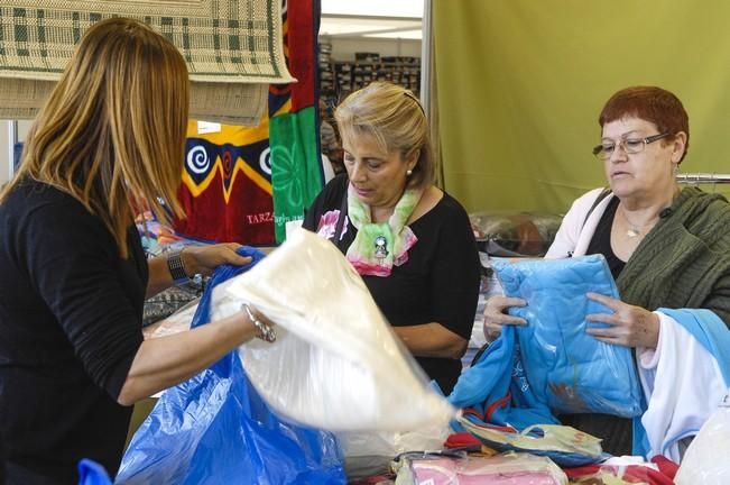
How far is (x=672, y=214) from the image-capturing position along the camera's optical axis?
5.49 feet

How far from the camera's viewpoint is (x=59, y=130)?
1.09m

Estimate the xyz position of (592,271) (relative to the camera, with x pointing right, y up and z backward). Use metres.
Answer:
(0.43, -0.05, -1.52)

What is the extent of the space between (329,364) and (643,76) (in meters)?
2.44

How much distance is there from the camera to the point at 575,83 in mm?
3344

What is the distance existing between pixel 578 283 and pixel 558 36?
2.12m

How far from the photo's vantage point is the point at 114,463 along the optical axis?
3.99 ft

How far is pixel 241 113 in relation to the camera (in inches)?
88.7

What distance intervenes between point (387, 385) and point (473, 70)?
9.46ft

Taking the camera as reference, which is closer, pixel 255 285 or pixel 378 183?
pixel 255 285

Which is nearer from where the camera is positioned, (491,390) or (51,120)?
(51,120)

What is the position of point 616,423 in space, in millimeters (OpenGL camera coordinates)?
(502, -362, -1588)

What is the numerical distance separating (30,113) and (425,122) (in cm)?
101

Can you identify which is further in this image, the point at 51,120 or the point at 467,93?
the point at 467,93

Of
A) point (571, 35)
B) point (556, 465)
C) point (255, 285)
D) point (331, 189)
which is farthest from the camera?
point (571, 35)

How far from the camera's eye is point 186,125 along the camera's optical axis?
3.78ft

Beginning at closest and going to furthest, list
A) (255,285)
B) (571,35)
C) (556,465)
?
(255,285) → (556,465) → (571,35)

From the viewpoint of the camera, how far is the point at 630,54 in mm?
3082

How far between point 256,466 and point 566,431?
0.60 m

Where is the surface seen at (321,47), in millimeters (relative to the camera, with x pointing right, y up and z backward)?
(-241, 1070, -4371)

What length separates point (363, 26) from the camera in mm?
4949

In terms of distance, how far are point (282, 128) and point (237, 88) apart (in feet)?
1.53

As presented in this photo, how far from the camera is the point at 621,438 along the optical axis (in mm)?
1581
